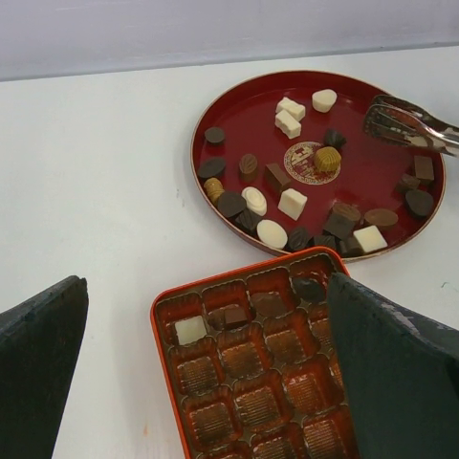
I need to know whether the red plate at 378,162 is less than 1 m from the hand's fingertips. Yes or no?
yes
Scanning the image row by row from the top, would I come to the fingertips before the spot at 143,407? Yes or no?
Yes.
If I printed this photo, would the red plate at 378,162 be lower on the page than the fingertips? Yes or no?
No.
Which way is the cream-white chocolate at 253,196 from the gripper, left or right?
Right for the cream-white chocolate at 253,196.
